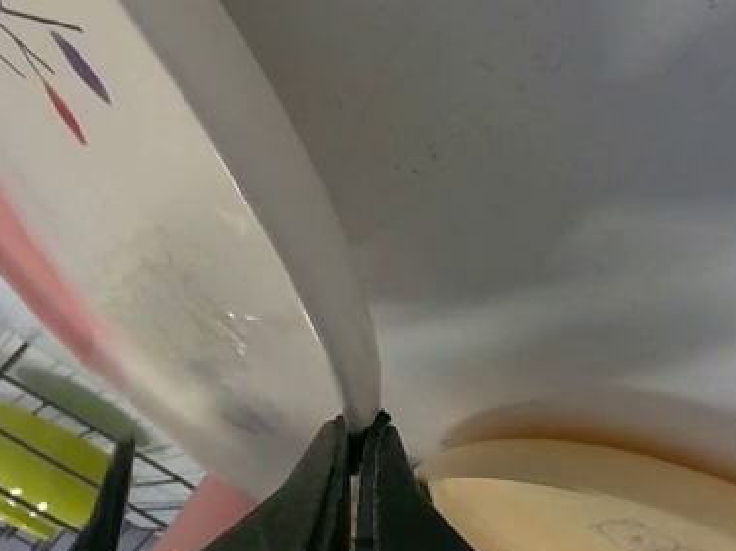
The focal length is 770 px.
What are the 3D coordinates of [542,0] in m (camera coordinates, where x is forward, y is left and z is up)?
(0.133, -0.030, 0.046)

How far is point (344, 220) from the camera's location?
0.694 ft

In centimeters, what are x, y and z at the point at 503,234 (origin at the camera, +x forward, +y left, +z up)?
(18.7, -3.3, 1.0)

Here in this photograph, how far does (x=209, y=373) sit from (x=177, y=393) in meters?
0.03

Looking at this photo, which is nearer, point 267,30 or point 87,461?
point 267,30

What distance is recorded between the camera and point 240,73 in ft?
0.36

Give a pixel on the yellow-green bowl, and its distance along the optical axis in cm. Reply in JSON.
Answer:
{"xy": [34, 463], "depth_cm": 45.9}

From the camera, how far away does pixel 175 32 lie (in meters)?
0.10

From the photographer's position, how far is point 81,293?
235mm

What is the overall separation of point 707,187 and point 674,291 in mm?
35

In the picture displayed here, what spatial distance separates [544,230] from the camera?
180mm

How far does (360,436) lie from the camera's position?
0.13 meters

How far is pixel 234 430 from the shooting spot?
0.23m

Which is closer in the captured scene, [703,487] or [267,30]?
[267,30]

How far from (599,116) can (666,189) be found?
0.02m

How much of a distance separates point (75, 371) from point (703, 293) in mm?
378

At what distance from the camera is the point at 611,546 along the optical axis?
310 millimetres

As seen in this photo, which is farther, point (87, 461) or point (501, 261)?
point (87, 461)
